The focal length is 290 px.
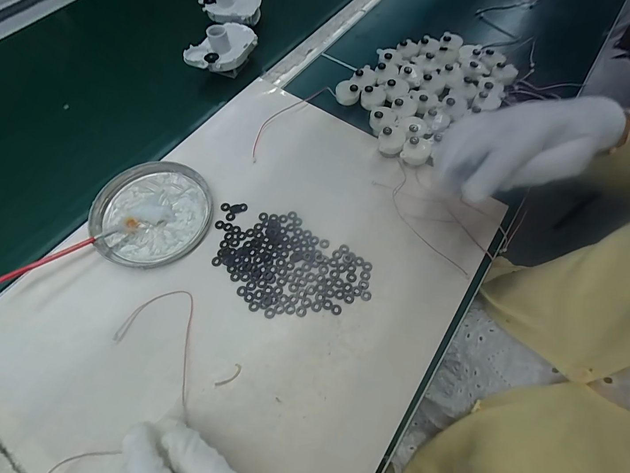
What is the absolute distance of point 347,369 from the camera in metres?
0.267

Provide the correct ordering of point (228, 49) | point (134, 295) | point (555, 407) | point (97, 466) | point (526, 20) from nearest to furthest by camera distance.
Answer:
point (555, 407), point (97, 466), point (134, 295), point (228, 49), point (526, 20)

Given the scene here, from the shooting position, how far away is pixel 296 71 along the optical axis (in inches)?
17.13

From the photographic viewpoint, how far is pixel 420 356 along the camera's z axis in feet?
0.882

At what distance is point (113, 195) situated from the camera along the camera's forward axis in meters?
0.345

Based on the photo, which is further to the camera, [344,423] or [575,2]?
[575,2]

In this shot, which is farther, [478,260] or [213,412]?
[478,260]

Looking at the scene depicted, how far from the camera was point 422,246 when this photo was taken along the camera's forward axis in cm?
31.1

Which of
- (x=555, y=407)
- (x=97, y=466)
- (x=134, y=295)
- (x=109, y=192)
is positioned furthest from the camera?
(x=109, y=192)

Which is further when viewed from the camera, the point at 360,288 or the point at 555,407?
the point at 360,288

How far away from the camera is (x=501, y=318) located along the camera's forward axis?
27.5 cm

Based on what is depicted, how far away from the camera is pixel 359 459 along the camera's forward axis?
0.782 ft

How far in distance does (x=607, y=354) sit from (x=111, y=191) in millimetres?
476

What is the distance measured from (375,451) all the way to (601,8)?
864 mm

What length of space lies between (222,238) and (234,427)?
181mm

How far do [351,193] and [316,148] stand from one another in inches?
3.28

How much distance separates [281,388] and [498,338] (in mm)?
204

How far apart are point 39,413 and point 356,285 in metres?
0.304

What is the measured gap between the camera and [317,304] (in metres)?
0.293

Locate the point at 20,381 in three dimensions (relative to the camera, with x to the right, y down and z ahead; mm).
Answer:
(-264, 130, 260)

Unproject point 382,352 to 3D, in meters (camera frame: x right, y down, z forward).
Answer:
(0.063, 0.108, 0.270)

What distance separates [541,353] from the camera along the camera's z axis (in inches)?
8.74

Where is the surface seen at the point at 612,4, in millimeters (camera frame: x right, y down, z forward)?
(579, -452, 566)
